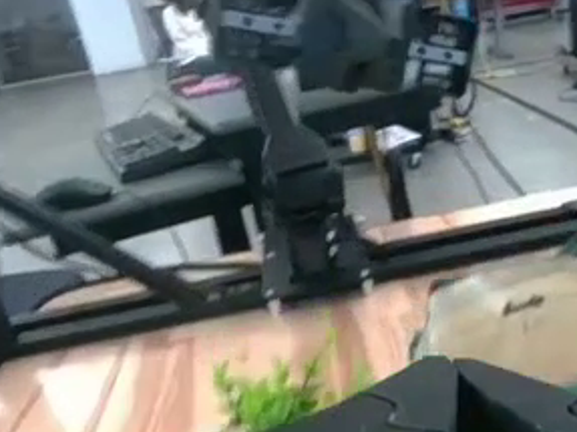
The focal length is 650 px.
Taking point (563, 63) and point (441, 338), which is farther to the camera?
point (563, 63)

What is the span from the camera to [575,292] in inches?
16.97

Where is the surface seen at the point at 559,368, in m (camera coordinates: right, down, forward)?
(0.194, 0.109, 0.439)

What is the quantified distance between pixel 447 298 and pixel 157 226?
70.5cm

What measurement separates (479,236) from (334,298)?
0.686 ft

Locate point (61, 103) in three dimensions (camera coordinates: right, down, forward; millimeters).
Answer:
(-1518, -753, 4849)

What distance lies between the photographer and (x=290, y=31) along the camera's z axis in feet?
1.501

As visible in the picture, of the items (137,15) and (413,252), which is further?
(137,15)

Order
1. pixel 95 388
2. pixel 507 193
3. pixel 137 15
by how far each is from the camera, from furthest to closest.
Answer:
pixel 137 15 > pixel 507 193 > pixel 95 388

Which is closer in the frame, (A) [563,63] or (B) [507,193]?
(B) [507,193]

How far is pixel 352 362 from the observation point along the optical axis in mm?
608

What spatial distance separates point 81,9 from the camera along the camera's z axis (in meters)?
4.829

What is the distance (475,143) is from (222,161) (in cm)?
322.8

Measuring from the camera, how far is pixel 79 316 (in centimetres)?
80.8

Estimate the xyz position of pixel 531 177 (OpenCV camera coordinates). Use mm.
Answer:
(1278, -204, 3316)

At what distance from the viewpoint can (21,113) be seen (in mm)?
4816

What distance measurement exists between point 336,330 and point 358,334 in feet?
0.091

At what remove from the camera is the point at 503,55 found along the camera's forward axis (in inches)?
216.93

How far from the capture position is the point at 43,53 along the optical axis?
4.950 m

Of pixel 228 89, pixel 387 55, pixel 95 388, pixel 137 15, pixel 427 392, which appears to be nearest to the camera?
pixel 427 392

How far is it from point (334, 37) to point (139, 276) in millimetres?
417

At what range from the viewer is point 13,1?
4829mm

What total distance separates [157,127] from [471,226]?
0.734 m
